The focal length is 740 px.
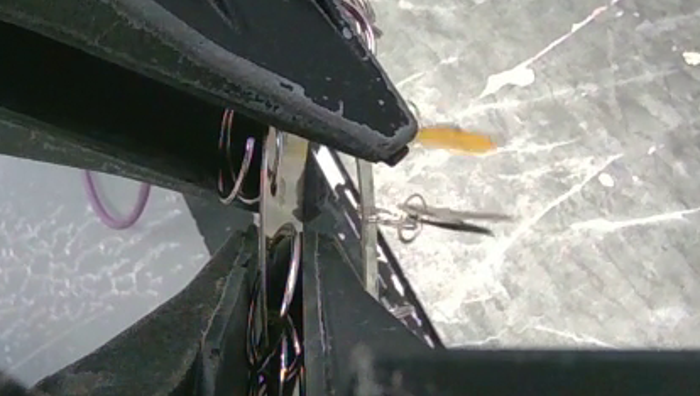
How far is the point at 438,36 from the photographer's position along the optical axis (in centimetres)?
47.3

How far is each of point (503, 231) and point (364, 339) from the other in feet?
1.208

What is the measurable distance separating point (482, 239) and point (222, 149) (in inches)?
12.98

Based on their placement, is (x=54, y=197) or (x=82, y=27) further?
(x=54, y=197)

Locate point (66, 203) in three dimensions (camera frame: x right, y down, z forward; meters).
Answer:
(-0.238, 0.005, 0.605)

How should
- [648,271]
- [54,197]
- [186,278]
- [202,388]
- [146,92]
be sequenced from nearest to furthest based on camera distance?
[202,388] → [146,92] → [648,271] → [186,278] → [54,197]

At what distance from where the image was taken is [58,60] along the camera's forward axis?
12.8 cm

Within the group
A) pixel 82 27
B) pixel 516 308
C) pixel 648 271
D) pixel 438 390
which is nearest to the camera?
pixel 438 390

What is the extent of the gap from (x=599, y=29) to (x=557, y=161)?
0.265 feet

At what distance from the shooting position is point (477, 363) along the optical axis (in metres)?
0.035

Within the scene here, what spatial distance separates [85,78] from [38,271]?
537 mm

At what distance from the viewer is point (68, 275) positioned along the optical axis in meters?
0.597

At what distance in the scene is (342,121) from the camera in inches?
4.79

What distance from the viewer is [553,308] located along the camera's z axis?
16.90 inches

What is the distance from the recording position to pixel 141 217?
566 millimetres

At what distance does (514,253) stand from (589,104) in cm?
9.7

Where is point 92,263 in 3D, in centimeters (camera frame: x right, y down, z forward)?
(-20.9, 5.2, 58.6)

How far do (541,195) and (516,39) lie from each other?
0.097 meters

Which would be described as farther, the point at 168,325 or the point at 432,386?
the point at 168,325

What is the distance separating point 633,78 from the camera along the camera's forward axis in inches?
16.53

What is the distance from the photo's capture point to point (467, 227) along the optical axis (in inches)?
17.92

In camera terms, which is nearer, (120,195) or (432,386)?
(432,386)

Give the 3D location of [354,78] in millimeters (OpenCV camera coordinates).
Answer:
(1, -21, 127)
